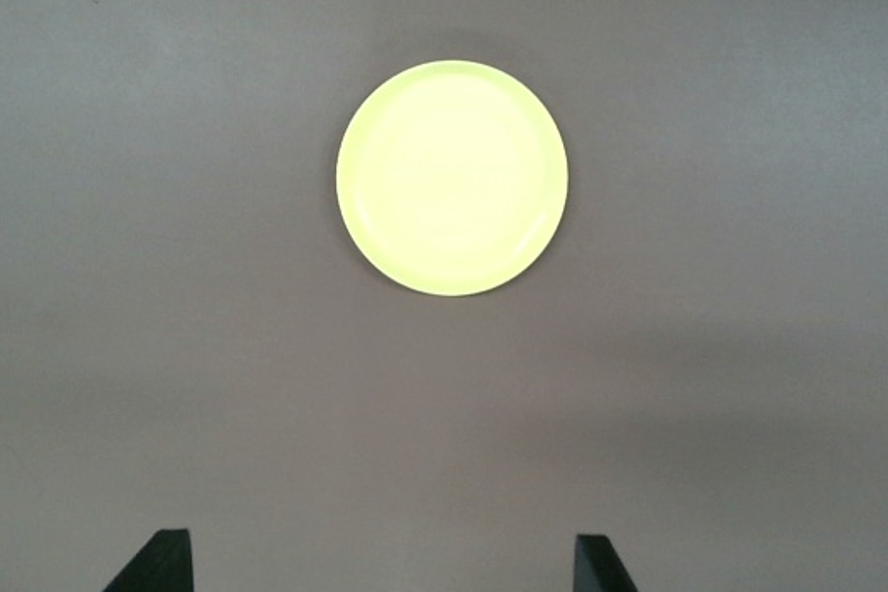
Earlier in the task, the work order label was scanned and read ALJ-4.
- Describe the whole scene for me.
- A round, pale yellow-green plate lies on a plain grey surface. The tips of two dark gripper fingers show at the bottom edge, spread apart. The rest of the surface is empty.
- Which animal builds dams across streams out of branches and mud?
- The beaver
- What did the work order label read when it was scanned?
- The work order label read ALJ-4.
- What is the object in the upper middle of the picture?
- A yellow-green plate
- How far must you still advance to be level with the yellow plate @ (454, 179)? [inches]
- approx. 15.1 in
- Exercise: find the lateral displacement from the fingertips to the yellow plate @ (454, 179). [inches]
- right 1.3 in
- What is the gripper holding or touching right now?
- Nothing
